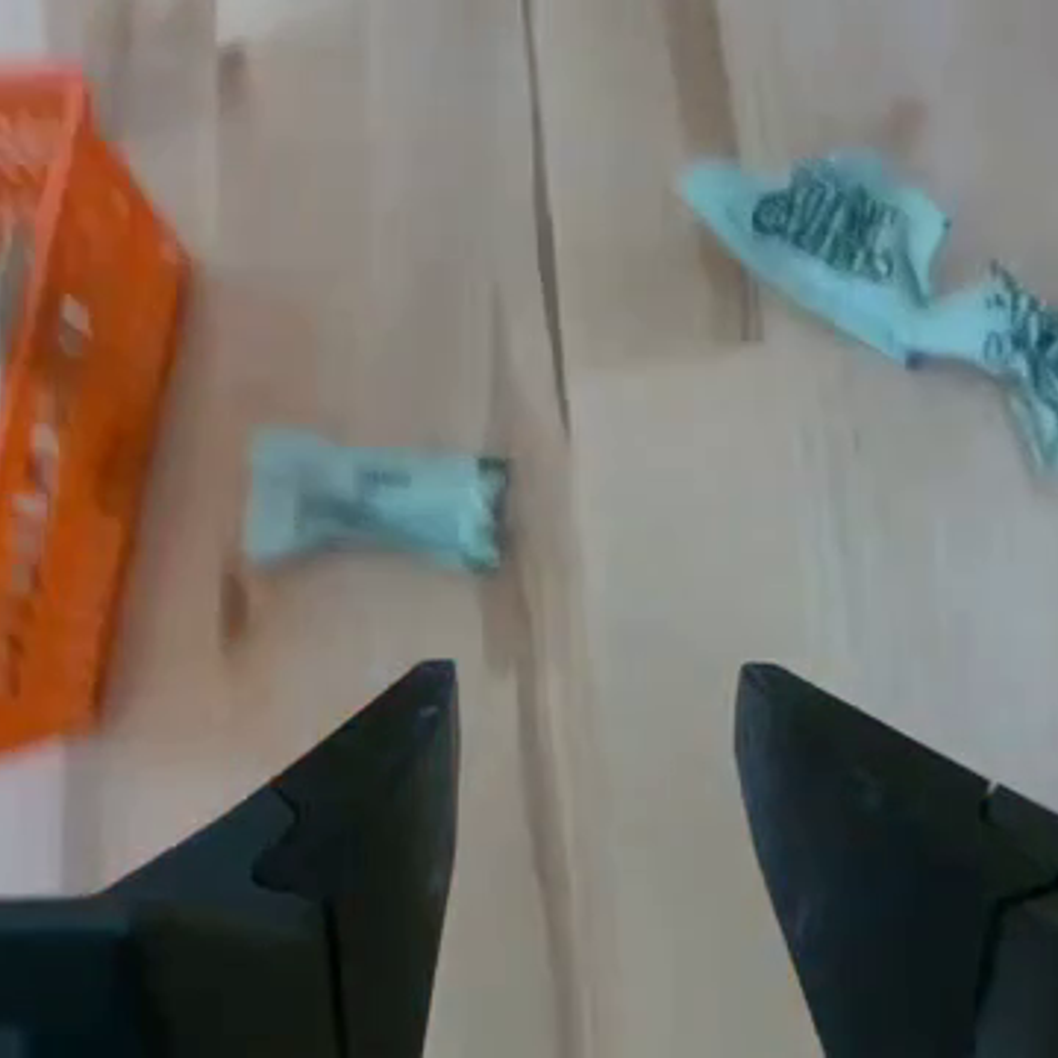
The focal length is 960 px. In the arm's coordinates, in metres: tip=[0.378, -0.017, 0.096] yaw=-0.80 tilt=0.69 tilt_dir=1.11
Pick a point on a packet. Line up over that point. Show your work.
Packet: pixel (339, 498)
Spot straight below the gripper: (681, 755)
Error right in the image ≈ -0.071 m
Error up in the image ≈ 0.056 m
Image right, in the arm's axes = (cos(yaw), sin(yaw)) = (cos(-0.80), sin(-0.80)) = (0.697, -0.717)
Image up, in the arm's axes = (-sin(yaw), cos(yaw)) = (0.717, 0.697)
Move = error right × image right + error up × image up = -0.071 × (0.697, -0.717) + 0.056 × (0.717, 0.697) = (-0.009, 0.090) m
New position = tip + move = (0.378, -0.017) + (-0.009, 0.090) = (0.369, 0.073) m
Length of the move = √((-0.009)² + 0.090²) = 0.090 m
Lined up already (within 0.02 m)? 0.090 ≥ 0.02, so no
